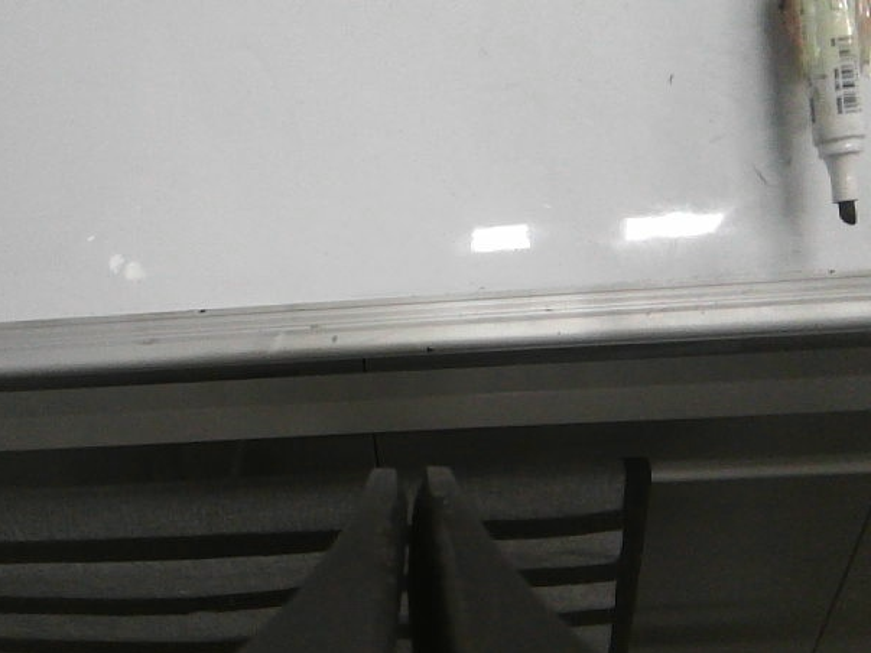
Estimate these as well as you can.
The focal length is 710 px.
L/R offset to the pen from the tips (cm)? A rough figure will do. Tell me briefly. About 13 cm right.
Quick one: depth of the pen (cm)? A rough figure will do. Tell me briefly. 22 cm or so.
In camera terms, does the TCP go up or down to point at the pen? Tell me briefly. Up, in its own frame.
